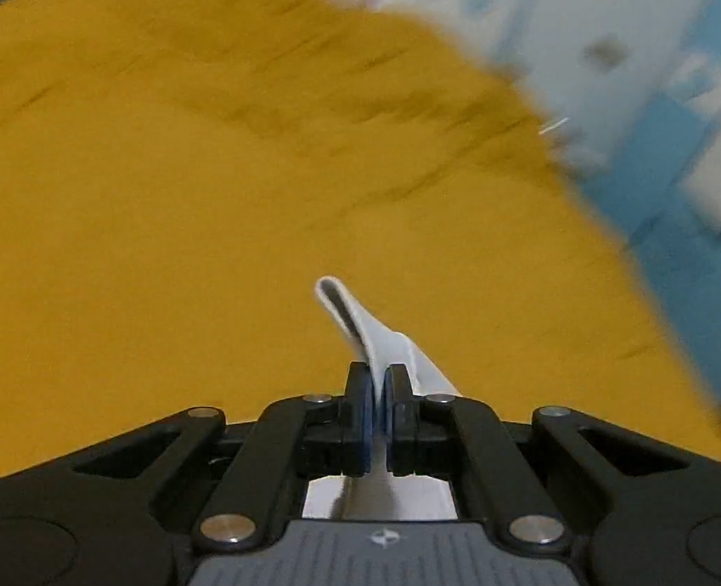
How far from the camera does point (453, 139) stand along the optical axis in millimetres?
1132

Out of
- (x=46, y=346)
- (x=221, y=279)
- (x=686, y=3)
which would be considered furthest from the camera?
(x=686, y=3)

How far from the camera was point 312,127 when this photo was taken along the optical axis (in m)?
0.94

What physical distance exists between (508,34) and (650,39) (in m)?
0.68

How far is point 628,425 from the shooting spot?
618 millimetres

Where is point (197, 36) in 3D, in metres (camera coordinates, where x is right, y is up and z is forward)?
(-0.366, 0.556, 1.008)

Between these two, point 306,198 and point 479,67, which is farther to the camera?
point 479,67

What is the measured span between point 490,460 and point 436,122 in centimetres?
113.6

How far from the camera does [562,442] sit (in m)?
0.08

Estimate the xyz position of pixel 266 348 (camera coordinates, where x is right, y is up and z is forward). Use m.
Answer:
(-0.092, -0.056, 0.506)

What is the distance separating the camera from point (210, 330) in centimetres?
49.0

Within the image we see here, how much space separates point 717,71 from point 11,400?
91.03 inches

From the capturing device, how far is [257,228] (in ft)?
2.11

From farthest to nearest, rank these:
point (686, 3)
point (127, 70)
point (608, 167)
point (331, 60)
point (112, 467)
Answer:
point (608, 167)
point (686, 3)
point (331, 60)
point (127, 70)
point (112, 467)

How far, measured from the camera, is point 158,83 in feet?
2.72

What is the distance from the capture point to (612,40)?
69.79 inches

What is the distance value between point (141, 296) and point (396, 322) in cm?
28.9

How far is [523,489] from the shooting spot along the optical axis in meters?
0.07

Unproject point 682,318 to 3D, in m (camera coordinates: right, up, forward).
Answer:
(1.180, -0.113, 1.658)

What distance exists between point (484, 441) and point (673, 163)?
217.4 cm

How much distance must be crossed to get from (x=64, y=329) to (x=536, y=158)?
4.262 ft

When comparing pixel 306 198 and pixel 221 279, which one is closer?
pixel 221 279
